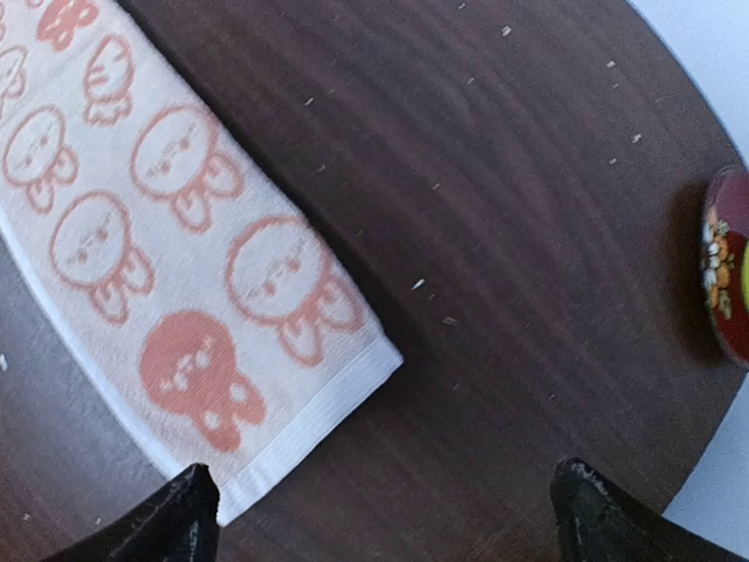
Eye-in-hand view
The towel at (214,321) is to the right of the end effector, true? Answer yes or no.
No
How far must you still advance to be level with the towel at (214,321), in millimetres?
83 millimetres
